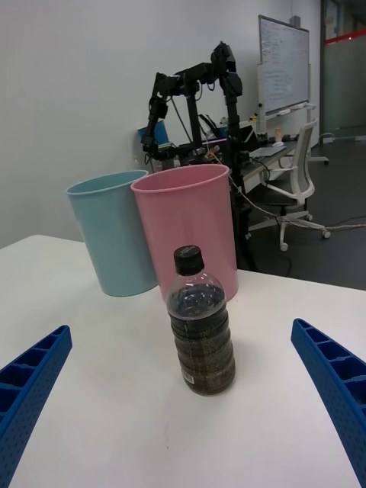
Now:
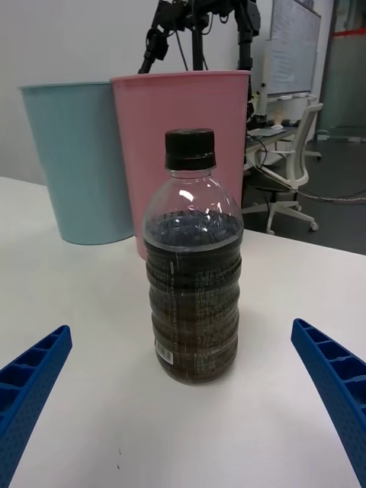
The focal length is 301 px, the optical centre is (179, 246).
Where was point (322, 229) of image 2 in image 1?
[334, 236]
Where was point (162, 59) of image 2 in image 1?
[163, 117]
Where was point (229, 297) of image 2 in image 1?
[222, 340]
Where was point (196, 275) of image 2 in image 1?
[200, 331]
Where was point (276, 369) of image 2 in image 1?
[262, 381]
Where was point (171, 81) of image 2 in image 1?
[173, 193]
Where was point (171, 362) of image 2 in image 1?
[192, 382]
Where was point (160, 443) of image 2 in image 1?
[190, 432]
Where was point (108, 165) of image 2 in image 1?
[134, 238]
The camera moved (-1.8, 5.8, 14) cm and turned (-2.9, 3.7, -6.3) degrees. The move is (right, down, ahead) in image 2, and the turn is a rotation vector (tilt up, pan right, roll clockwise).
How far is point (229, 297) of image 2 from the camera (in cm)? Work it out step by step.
Same point in image 1: (222, 340)
Lens distortion: small
Corrected for the turn = (222, 340) rotated by (2.9, -3.7, 6.3) degrees = (192, 326)
Shift in x = 192 - 229 = -37 px
Pixels from centre = 192 - 179 = 13 px
Depth = (focal length × move right - pixels from centre × move ahead) / shift = (301 × (-1.8) - 13 × 14) / (-37) = (-541.8 - 182) / (-37) = -723.8 / (-37) = 19.6 cm
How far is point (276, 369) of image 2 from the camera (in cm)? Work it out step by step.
Same point in image 1: (262, 381)
Lens distortion: small
Corrected for the turn = (262, 381) rotated by (2.9, -3.7, 6.3) degrees = (226, 368)
Shift in x = 226 - 276 = -50 px
Pixels from centre = 226 - 179 = 47 px
Depth = (focal length × move right - pixels from centre × move ahead) / shift = (301 × (-1.8) - 47 × 14) / (-50) = (-541.8 - 658) / (-50) = -1199.8 / (-50) = 24.0 cm
